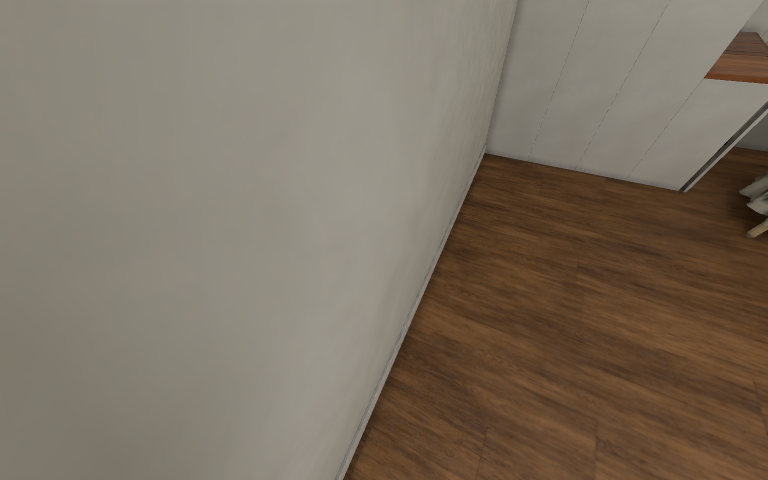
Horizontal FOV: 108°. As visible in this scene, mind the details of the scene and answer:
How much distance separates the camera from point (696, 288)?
1.244m

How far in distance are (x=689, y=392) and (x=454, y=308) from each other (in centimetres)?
86.1

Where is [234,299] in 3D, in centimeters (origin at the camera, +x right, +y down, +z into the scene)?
(-14.5, 5.8, 27.2)

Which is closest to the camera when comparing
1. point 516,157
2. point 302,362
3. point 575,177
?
point 302,362

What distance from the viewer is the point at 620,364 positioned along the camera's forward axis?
3.564 feet

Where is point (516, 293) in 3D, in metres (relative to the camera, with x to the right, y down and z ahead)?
(0.614, 0.248, 1.299)

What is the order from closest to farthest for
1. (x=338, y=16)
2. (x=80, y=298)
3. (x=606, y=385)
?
(x=80, y=298) → (x=338, y=16) → (x=606, y=385)

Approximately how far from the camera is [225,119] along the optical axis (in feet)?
0.688

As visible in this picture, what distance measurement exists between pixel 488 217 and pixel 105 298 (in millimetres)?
1620

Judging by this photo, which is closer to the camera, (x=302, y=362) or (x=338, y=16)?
(x=338, y=16)

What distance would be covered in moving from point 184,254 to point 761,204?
7.380ft

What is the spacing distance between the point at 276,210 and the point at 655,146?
2013 mm

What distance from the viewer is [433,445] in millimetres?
981

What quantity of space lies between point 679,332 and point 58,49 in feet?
5.738

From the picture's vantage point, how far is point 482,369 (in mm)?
1116

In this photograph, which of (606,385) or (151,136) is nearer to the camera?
(151,136)

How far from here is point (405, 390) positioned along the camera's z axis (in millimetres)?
1093

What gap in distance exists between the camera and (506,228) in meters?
1.534

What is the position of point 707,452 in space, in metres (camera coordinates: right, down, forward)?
(1.052, 0.691, 0.911)

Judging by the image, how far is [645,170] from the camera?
1.590 m

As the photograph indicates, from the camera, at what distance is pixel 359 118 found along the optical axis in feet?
1.238

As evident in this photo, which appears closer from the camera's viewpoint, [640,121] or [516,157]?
[640,121]

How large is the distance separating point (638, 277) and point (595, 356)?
1.586 ft
